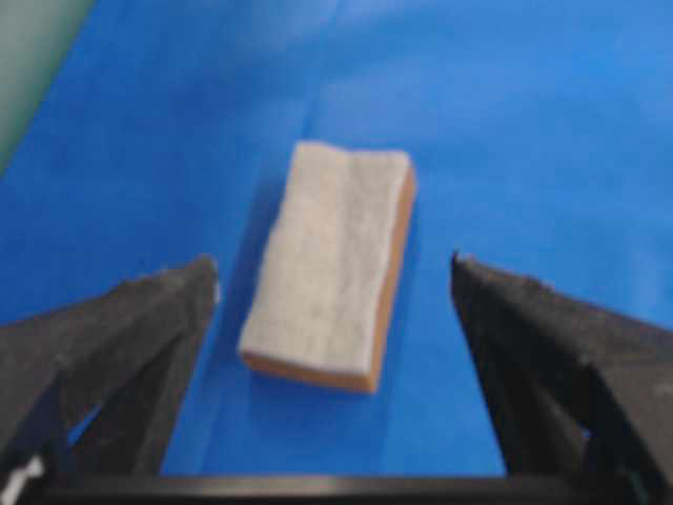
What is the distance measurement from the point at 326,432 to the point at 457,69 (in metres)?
0.196

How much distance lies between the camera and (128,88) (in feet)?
1.220

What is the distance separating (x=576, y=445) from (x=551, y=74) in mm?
254

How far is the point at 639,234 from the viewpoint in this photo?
28.7 cm

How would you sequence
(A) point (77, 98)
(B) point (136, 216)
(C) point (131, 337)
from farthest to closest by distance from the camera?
(A) point (77, 98)
(B) point (136, 216)
(C) point (131, 337)

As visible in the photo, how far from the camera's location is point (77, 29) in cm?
41.0

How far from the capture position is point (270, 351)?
248mm

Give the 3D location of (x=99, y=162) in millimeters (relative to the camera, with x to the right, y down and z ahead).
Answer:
(-118, -45, 351)

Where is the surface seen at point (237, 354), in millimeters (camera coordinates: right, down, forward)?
(-38, 46, 289)

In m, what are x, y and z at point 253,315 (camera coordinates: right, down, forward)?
(-0.027, 0.026, 0.257)

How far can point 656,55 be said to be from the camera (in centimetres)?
32.9

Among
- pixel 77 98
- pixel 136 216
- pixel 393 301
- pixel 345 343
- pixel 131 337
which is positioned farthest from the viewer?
pixel 77 98

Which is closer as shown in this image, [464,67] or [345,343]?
[345,343]

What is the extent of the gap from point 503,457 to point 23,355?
0.291 ft

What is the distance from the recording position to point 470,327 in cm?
15.0

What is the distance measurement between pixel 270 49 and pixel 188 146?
0.243ft

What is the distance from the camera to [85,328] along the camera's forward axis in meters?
0.109

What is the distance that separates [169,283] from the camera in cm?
13.8

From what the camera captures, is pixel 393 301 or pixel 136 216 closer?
pixel 393 301

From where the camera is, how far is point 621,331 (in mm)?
104

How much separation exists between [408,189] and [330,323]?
0.076m
